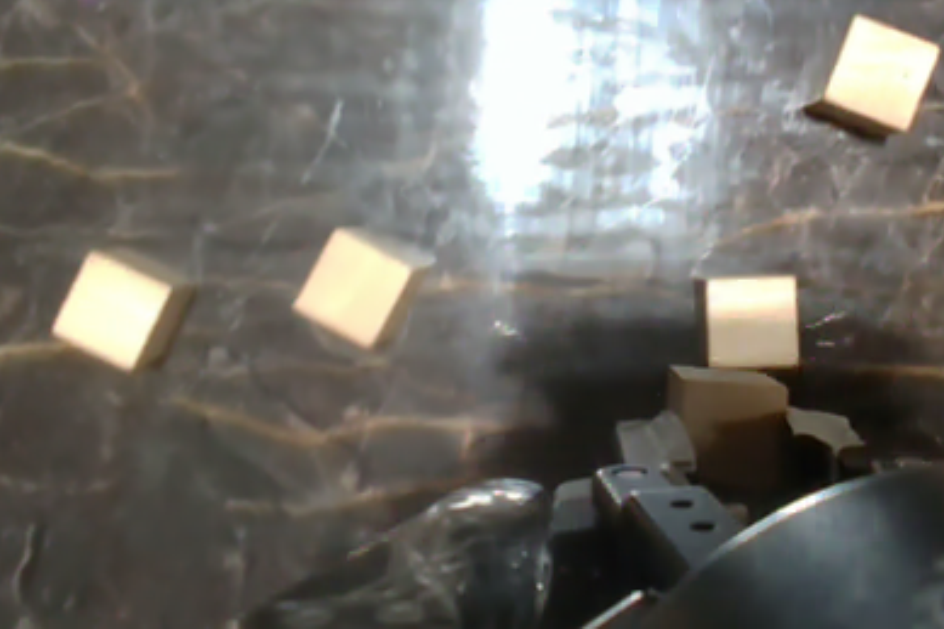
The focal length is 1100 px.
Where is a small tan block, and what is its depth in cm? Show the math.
Position in the image: (365, 278)
Endpoints: (336, 334), (385, 239)
Apparent size = √((385 - 336)² + (334 - 239)²) = 107 px
True size ≈ 2.3 cm
Distance from the camera = focal length · true size / apparent size = 1100 · 2.3 / 107 = 23.6 cm
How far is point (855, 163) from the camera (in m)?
0.258
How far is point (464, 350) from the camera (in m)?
0.259
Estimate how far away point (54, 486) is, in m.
0.260
